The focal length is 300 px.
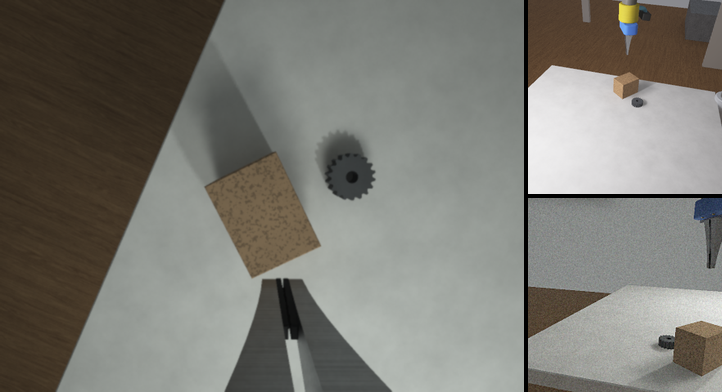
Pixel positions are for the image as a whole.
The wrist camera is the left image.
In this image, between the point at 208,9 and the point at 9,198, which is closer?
the point at 208,9

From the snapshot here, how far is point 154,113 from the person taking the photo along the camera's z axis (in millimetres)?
990

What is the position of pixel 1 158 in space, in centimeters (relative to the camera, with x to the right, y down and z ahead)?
(-86.9, -12.7, 100.7)

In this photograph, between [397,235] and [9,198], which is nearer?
[397,235]

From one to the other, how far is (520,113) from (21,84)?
1268mm

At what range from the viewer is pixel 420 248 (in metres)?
0.329

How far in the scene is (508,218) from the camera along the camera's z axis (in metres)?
0.324

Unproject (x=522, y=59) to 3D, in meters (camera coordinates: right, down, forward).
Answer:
(0.261, -0.137, 0.302)

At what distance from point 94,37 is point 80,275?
2.616 ft

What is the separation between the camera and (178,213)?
322 millimetres

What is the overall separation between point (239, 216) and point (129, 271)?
166 millimetres

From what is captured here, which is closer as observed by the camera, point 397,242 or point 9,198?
point 397,242

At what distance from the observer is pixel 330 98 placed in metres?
0.307

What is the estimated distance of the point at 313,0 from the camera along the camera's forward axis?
11.57 inches

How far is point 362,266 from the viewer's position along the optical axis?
33.1 cm

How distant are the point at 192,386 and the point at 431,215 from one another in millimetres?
332

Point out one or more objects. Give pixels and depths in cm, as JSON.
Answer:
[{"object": "gear", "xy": [358, 178], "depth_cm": 30.0}, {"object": "box", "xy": [263, 215], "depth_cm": 24.8}]

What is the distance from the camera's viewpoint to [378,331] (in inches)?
13.45
